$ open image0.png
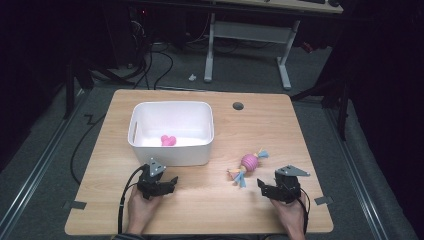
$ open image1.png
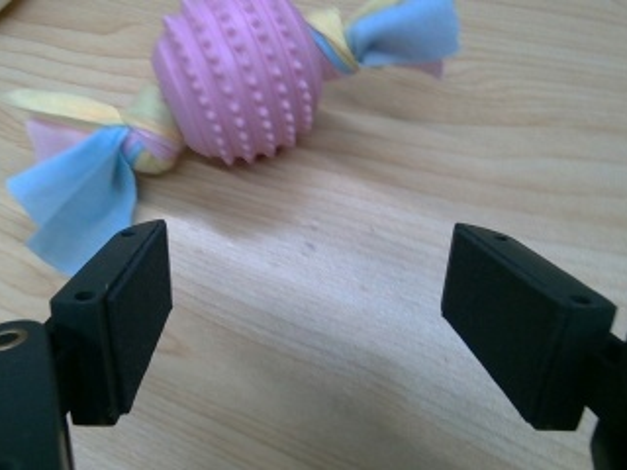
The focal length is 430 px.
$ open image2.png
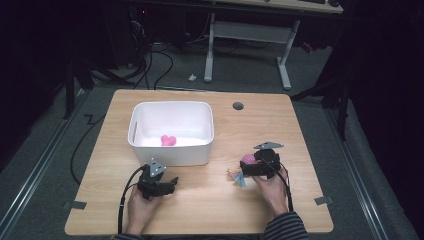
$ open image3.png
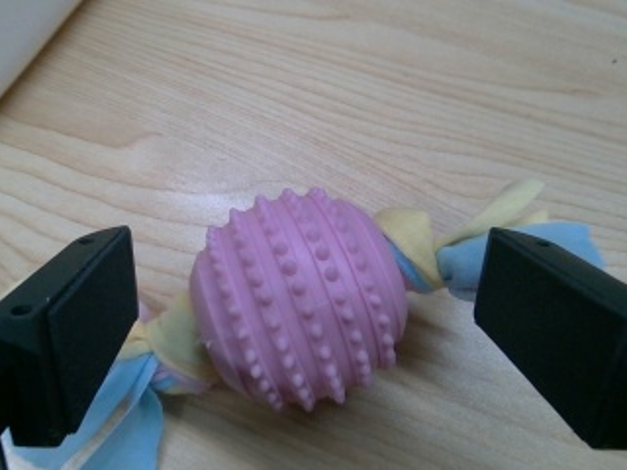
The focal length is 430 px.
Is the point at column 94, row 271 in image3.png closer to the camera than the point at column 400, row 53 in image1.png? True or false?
true
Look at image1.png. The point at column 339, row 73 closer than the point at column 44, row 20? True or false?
true
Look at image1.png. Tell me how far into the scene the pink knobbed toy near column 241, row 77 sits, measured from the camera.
12.0 cm
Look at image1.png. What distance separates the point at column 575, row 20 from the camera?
20.9 cm
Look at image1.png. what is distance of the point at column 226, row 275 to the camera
14.0 cm
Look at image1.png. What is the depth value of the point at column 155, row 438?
11.5 cm
